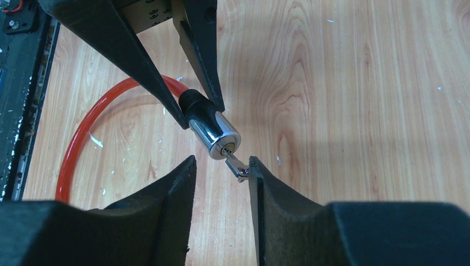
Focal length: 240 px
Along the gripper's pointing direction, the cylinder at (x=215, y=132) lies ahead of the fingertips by 2 cm.
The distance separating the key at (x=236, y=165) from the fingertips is 1 cm.
